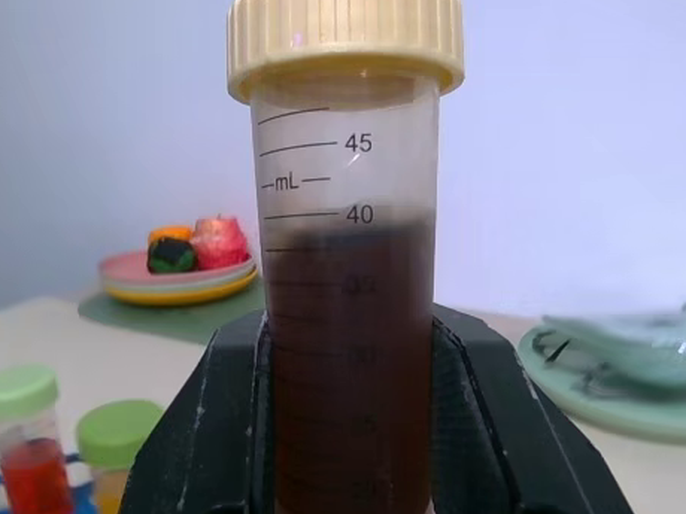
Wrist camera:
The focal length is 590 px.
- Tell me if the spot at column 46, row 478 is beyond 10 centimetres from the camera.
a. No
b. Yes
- b
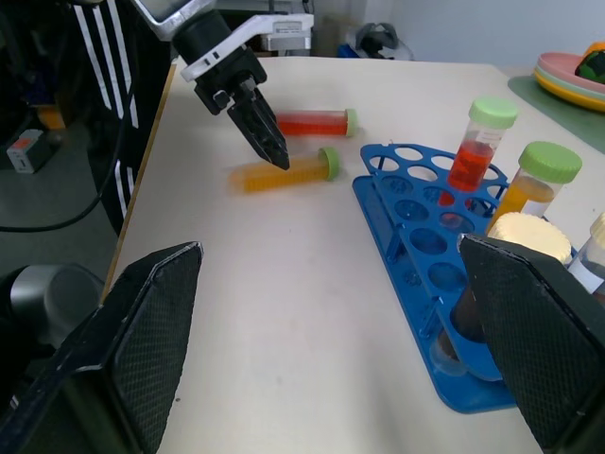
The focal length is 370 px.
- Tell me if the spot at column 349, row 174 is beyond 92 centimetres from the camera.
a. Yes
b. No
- b
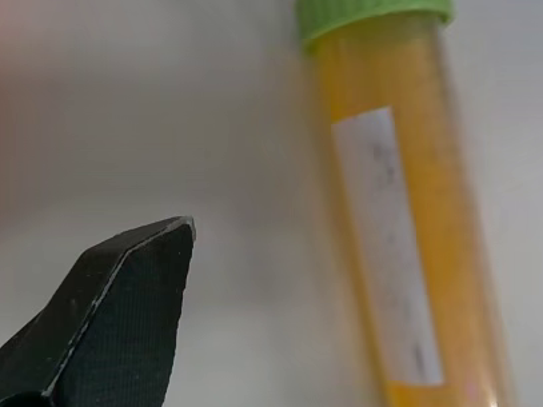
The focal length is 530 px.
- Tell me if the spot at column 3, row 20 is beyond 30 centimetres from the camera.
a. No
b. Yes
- a
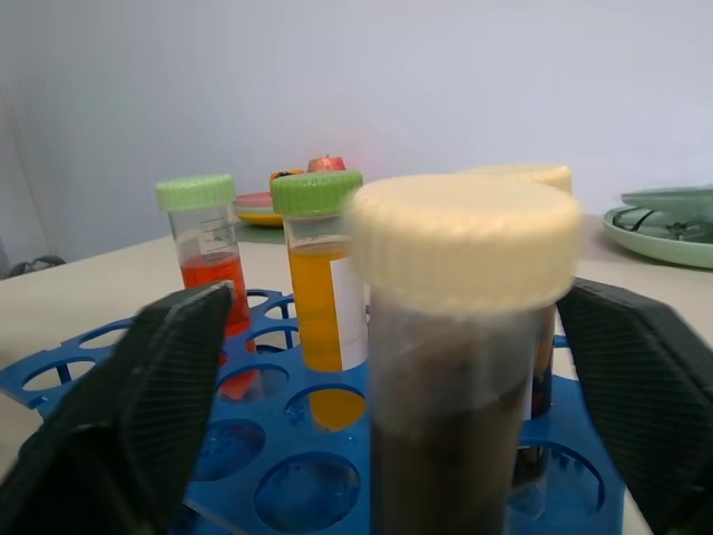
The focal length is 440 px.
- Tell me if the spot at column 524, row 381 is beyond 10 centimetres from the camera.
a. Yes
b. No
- b
